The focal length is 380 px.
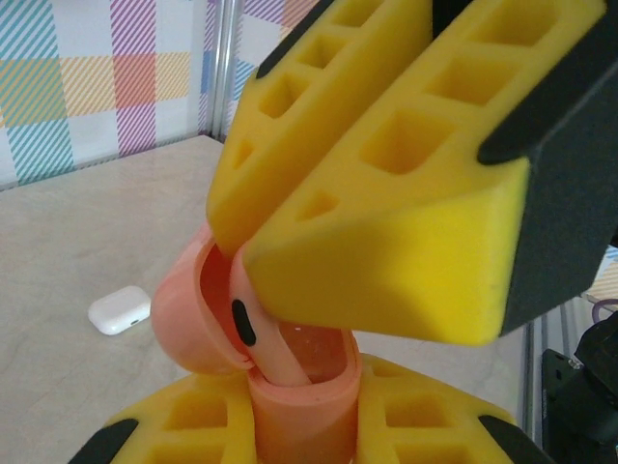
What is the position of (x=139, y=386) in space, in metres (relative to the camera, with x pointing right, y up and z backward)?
(-0.150, -0.140, -0.345)

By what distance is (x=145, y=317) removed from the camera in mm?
398

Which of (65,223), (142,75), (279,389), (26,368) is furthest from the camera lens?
(142,75)

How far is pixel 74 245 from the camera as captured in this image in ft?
1.549

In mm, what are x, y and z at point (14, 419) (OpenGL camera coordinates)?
(-230, -148, -299)

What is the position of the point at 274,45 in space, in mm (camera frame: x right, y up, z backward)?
(-58, 378, -760)

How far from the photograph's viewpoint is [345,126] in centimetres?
6.9

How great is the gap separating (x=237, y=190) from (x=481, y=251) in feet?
0.126

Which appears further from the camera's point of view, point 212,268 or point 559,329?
point 559,329

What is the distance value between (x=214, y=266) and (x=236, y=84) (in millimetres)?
844

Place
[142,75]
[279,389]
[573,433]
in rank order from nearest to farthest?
[279,389]
[573,433]
[142,75]

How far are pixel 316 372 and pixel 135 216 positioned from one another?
21.38 inches

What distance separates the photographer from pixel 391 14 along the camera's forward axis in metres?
0.066

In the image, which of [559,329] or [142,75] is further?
[142,75]

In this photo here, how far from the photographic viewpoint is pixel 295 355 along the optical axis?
67mm

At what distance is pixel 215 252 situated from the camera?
7.2 centimetres

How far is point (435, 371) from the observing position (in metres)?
0.437

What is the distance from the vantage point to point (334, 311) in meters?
0.056

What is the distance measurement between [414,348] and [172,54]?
0.660 m

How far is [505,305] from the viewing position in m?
0.053

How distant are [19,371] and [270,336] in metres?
0.379

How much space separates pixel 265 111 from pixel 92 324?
15.49 inches

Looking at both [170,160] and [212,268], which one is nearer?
[212,268]
